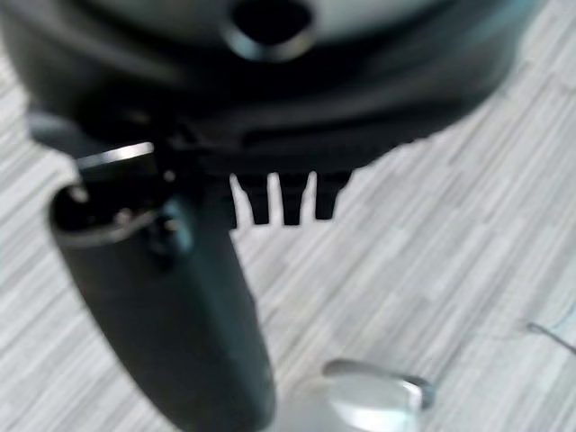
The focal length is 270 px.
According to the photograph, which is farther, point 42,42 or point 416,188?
point 416,188

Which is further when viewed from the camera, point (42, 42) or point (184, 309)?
point (184, 309)

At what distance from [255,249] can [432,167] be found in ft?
1.718

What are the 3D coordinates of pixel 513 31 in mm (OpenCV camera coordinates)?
(39, -33, 46)

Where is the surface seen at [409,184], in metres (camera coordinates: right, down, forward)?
(0.324, -0.107, 0.721)

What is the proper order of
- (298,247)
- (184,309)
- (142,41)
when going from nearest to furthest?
(142,41) → (184,309) → (298,247)

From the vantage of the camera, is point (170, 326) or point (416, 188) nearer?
point (170, 326)

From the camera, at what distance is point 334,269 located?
657 millimetres

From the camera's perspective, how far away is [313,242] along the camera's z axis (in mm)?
685

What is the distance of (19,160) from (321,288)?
3.497ft

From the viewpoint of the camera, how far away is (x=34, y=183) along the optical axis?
2.748 ft

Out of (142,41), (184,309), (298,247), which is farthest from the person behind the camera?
(298,247)

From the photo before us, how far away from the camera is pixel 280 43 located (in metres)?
0.044

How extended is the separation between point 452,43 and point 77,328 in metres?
0.853

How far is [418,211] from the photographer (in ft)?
2.292

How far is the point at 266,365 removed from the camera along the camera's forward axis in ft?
0.322

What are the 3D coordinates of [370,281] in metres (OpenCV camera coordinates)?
(0.198, 0.133, 0.644)

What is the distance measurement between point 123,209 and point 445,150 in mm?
854

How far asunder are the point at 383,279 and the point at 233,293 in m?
0.627

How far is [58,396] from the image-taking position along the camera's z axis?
2.002ft

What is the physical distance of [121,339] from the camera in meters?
0.069

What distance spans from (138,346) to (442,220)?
75.5 centimetres

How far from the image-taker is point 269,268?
0.673 meters
